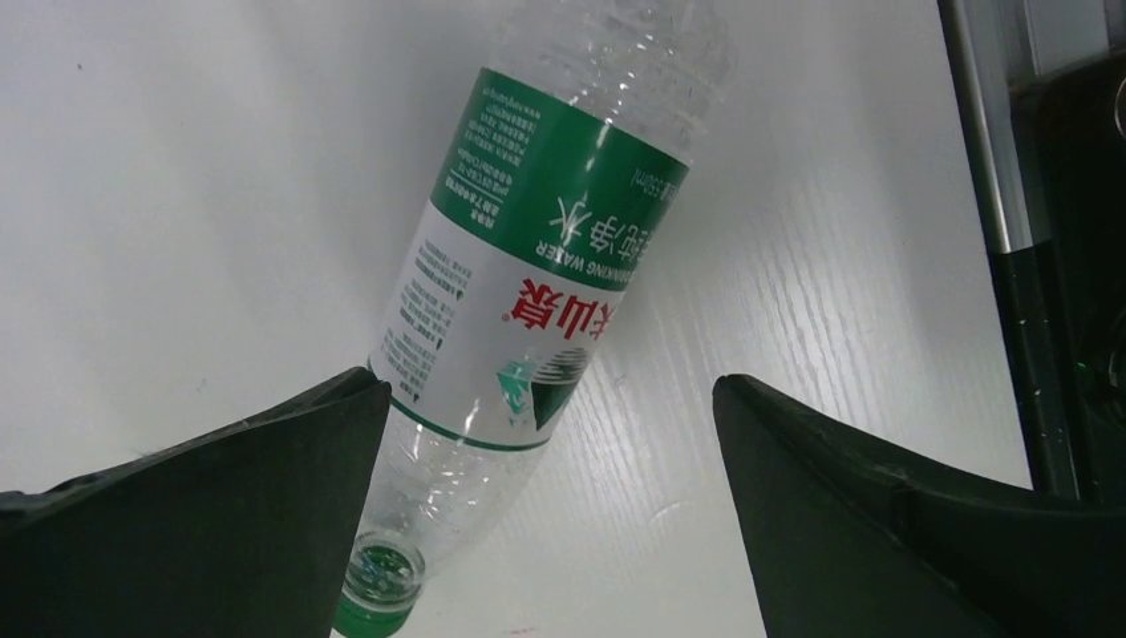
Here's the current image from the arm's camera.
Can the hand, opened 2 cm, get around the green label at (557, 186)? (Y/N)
N.
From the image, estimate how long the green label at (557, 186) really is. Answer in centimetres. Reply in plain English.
Physically, the green label at (557, 186) is about 5.7 cm in length.
